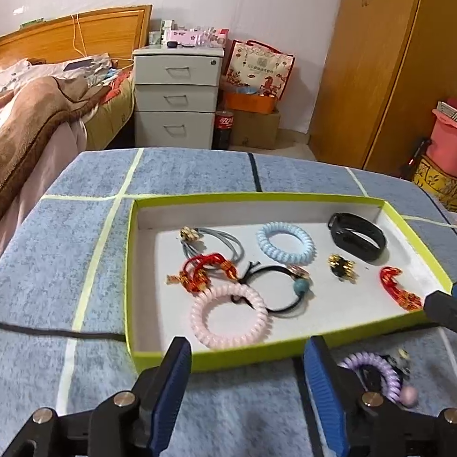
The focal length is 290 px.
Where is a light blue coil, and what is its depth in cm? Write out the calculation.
Position in the image: (273, 252)
Edge pixels: (256, 237), (314, 249)
Span in the image = sqrt((314 - 256)**2 + (249 - 237)**2) = 59 px
Physical span ~ 5.5 cm
Distance = focal length * physical span / span in the image = 290 * 5.5 / 59 = 27.0 cm
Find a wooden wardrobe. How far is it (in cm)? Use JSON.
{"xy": [403, 63], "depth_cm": 72.4}
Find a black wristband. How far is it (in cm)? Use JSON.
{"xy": [343, 224], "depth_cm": 29.6}
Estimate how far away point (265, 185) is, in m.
0.341
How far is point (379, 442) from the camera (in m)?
0.057
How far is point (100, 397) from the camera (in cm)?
15.0
